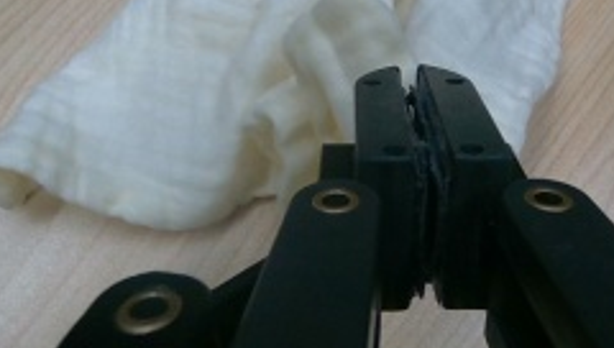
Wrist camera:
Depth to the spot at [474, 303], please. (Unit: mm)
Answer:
82 millimeters
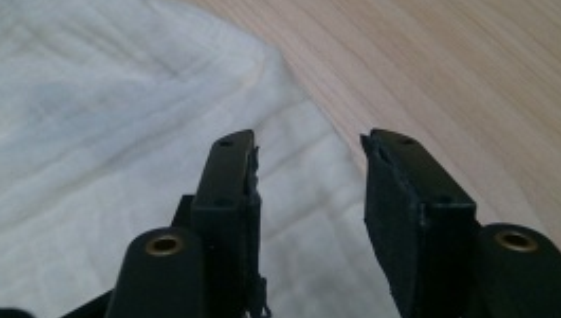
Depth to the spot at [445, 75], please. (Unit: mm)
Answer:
174 millimeters
